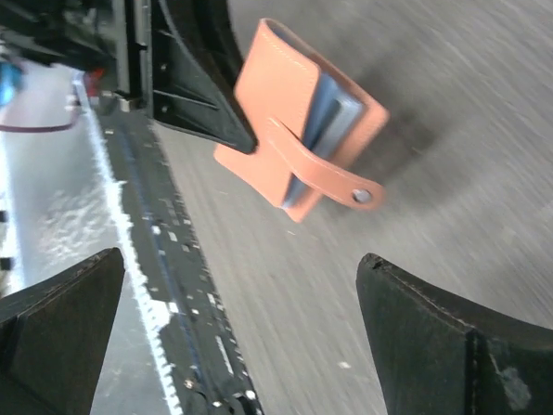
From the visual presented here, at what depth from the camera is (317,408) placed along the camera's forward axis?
0.31 metres

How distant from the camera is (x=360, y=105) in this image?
0.22m

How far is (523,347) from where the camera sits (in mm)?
65

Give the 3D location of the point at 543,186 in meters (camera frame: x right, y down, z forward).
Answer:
(0.149, -0.012, 0.235)

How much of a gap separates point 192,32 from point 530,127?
207 millimetres

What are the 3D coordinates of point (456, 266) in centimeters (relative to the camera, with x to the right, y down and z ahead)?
(11.2, 3.7, 26.0)

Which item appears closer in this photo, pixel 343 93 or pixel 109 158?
pixel 343 93

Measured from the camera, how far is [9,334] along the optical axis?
0.07 m

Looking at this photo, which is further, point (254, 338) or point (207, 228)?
point (207, 228)

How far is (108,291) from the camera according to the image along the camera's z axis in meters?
0.13

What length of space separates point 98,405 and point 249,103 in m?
0.47

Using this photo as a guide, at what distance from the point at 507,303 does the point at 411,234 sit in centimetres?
6.8

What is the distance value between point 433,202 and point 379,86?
0.10 m

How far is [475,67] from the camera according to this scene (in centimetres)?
26.3

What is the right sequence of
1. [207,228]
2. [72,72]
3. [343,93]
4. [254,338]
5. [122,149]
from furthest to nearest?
[72,72] > [122,149] > [207,228] > [254,338] > [343,93]

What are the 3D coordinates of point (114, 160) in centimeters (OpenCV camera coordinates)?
(-22.2, -6.5, 53.5)

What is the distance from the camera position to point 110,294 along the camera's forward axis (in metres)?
0.13

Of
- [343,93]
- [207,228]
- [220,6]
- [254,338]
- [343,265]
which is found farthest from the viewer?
[207,228]

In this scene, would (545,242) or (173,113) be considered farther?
(173,113)

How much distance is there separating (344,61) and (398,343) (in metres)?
0.26

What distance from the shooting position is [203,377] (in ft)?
1.28

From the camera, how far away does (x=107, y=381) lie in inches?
19.75

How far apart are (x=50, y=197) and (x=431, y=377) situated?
2.350ft
